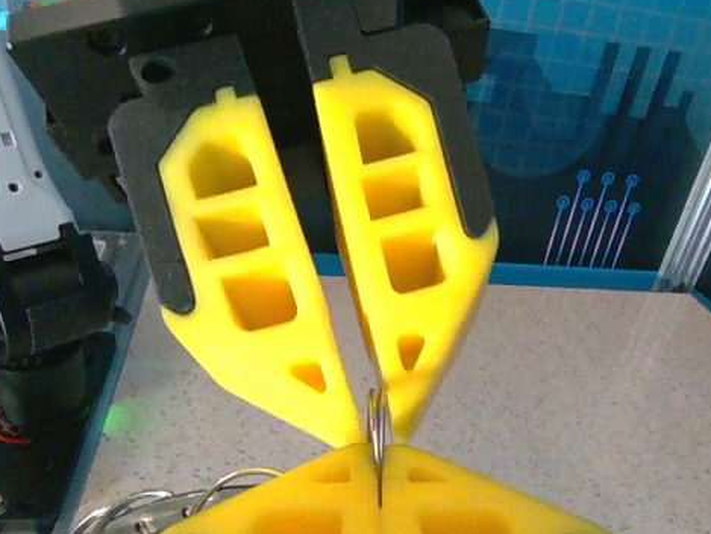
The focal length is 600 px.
Operator: Answer this for the image: the spot at pixel (49, 190) closer to the camera than the spot at pixel (191, 278)?
Robot: no
Operator: the depth at the spot at pixel (75, 8)? Tell me briefly.
Robot: 11 centimeters.
Operator: Compare the depth of the spot at pixel (676, 105) and the spot at pixel (158, 380). Which is farther? Answer in a sentence.
Robot: The spot at pixel (676, 105) is further.
